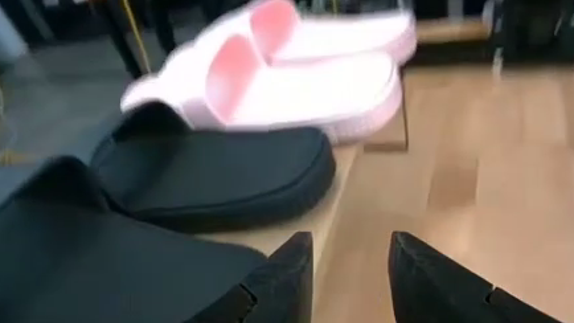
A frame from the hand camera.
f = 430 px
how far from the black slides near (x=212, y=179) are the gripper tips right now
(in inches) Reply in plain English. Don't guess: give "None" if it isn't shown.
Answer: I estimate 6.7 in.
